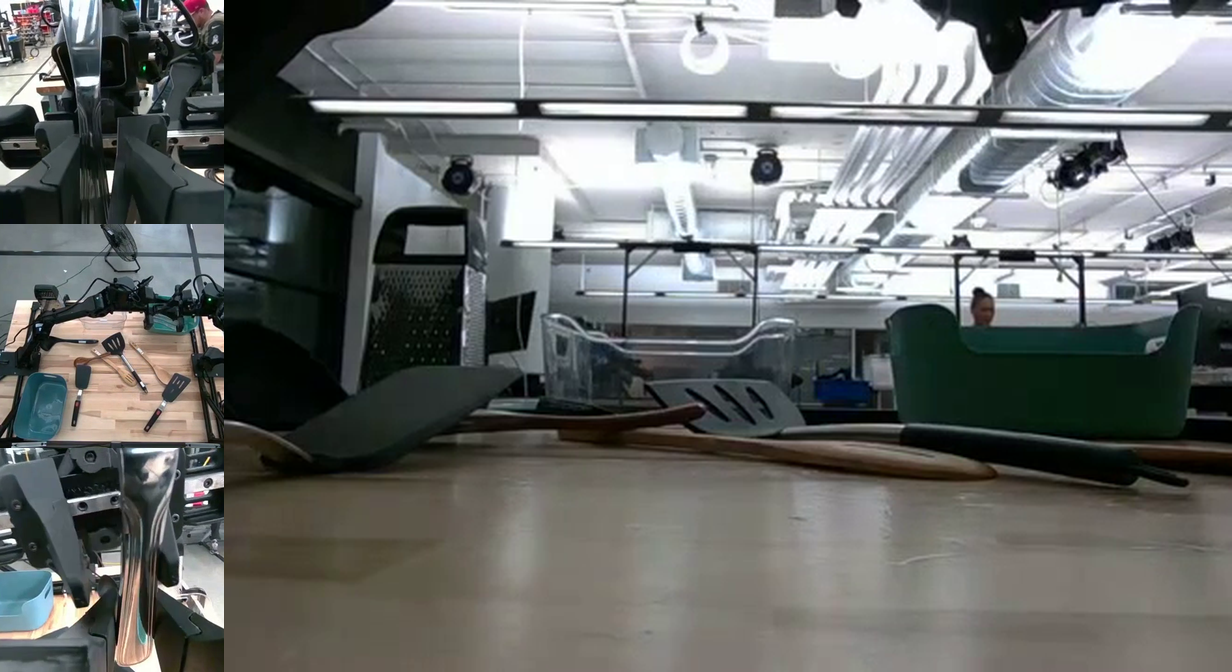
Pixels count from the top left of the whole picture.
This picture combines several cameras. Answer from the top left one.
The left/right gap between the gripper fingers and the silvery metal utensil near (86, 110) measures 11 mm left.
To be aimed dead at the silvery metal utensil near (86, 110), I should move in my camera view up.
